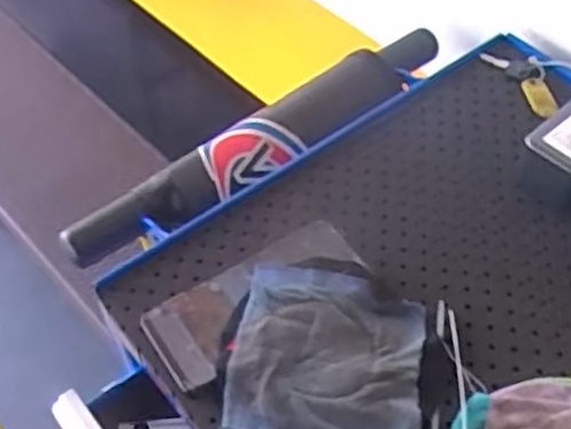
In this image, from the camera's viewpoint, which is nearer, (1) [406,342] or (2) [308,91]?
(1) [406,342]

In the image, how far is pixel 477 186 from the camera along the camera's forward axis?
25.11 inches

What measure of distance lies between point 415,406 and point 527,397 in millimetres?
75

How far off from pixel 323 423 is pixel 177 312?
14.2 centimetres

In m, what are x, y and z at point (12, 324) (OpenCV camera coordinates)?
(-0.701, 0.283, 1.923)

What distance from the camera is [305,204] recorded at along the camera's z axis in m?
0.637

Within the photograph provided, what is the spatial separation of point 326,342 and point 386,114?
249mm

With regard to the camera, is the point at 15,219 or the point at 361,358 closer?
the point at 361,358

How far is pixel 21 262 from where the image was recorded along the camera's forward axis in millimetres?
2035

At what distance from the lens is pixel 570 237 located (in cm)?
59.9

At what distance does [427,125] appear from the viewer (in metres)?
0.681

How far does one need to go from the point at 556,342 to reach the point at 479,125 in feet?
0.705

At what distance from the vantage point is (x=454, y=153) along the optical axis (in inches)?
26.25

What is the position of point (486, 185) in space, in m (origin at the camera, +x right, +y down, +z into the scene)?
(0.164, -0.023, 0.637)

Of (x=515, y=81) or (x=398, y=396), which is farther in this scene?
(x=515, y=81)

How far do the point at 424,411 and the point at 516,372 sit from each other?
0.074 metres

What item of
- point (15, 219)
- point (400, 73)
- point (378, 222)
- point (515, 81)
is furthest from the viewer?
point (15, 219)

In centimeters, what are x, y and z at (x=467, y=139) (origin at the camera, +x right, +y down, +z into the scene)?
(15.7, -6.4, 67.4)

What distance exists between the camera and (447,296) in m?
0.571

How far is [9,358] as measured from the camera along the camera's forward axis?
6.154ft

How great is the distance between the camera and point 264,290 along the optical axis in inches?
22.11

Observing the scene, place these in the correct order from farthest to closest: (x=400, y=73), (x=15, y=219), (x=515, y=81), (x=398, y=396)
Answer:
(x=15, y=219) > (x=400, y=73) > (x=515, y=81) > (x=398, y=396)

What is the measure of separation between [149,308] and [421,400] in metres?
0.207
